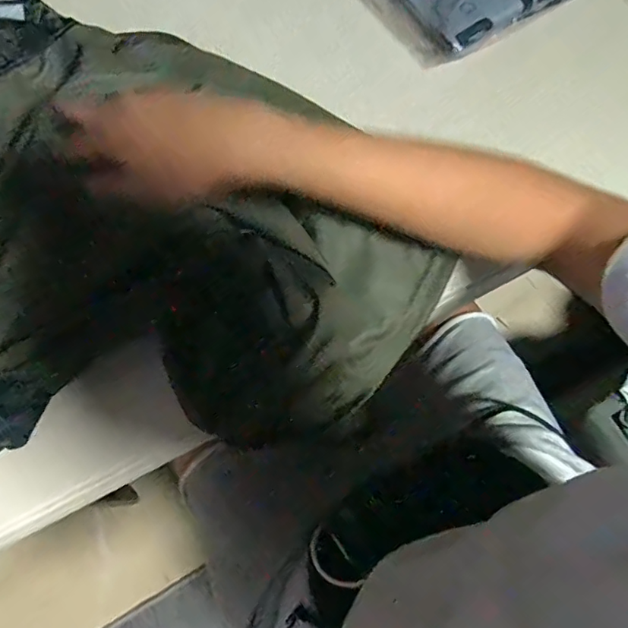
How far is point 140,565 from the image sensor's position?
1.07m

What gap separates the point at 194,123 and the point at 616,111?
1.866ft

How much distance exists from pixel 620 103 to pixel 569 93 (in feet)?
0.19

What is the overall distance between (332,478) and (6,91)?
1.659ft

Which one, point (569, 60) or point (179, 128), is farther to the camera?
point (569, 60)

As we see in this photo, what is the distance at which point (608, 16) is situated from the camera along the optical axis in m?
0.60

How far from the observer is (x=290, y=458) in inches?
20.48

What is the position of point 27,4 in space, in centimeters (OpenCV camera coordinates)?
(-32.7, -35.3, 53.9)

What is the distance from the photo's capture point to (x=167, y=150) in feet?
1.10

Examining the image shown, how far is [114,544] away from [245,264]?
0.87m

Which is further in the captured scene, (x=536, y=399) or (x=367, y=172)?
(x=536, y=399)

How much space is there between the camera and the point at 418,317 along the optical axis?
457mm

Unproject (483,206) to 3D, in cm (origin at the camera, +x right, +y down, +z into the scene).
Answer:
(11.3, -7.4, 35.9)

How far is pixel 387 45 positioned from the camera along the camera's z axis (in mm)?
581

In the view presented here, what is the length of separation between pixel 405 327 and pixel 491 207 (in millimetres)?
135

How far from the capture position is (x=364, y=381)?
0.46 m

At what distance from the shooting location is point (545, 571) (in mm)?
331

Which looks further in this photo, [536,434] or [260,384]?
[536,434]

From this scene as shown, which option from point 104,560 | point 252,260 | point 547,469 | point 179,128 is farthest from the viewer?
point 104,560

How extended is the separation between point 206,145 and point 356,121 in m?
0.38

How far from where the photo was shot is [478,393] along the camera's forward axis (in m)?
0.61

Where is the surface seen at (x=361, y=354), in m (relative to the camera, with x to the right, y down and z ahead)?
(0.039, 0.033, 0.452)

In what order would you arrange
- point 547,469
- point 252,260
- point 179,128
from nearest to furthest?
1. point 179,128
2. point 252,260
3. point 547,469
